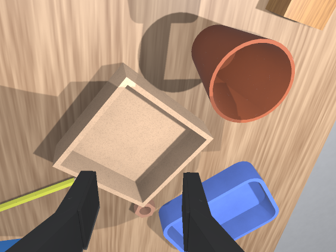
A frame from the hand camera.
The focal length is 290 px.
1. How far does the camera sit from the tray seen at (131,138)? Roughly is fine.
The tray seen at (131,138) has a depth from the camera of 35 cm.
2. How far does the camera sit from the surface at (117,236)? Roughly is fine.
The surface at (117,236) has a depth from the camera of 45 cm.
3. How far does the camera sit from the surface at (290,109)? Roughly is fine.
The surface at (290,109) has a depth from the camera of 38 cm.
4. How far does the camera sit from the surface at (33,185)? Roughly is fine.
The surface at (33,185) has a depth from the camera of 36 cm.
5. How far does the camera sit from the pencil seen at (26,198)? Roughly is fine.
The pencil seen at (26,198) has a depth from the camera of 36 cm.
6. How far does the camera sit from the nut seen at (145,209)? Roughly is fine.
The nut seen at (145,209) has a depth from the camera of 42 cm.
